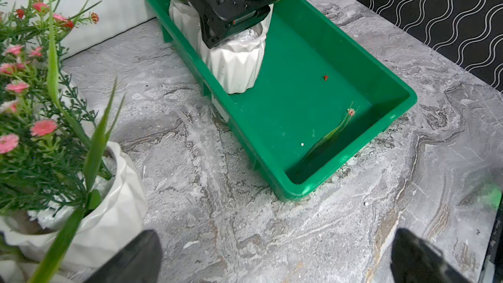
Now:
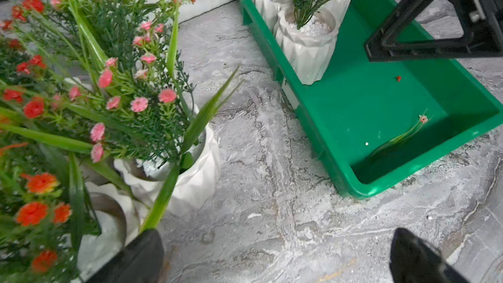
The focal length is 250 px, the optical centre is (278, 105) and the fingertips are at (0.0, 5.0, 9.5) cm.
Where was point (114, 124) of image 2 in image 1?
out of view
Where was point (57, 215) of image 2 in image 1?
out of view
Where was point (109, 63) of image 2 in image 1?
out of view
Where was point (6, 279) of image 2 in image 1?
out of view
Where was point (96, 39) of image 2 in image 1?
out of view
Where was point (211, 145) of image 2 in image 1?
[126, 177]
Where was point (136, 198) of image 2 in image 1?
[29, 259]
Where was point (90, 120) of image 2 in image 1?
out of view
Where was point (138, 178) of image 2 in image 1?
[26, 235]
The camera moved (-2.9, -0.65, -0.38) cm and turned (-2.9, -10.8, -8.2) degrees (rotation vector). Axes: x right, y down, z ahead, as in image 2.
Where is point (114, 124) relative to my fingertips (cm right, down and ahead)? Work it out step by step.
In image 1: out of view, so can't triangulate
Estimated depth ≈ 16.6 cm
Right of the camera = (x − centre x) × depth ÷ focal length = (114 − 278) × 16.6 ÷ 250 = -10.9 cm
Down from the camera = (y − centre y) × depth ÷ focal length = (124 − 105) × 16.6 ÷ 250 = 1.3 cm
From the fingertips = (right, down, depth) − fingertips = (-10.9, 1.3, 16.6) − (0.0, 5.0, 9.5) = (-10.9, -3.7, 7.1) cm
Is that point where the fingertips would close? no
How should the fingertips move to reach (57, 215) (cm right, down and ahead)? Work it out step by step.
In image 1: out of view, so can't triangulate
Estimated depth ≈ 12.7 cm
Right of the camera ≈ -11.2 cm
Down from the camera ≈ 5.3 cm
From the fingertips = (right, down, depth) − fingertips = (-11.2, 5.3, 12.7) − (0.0, 5.0, 9.5) = (-11.2, 0.3, 3.2) cm
Is that point where the fingertips would close? no
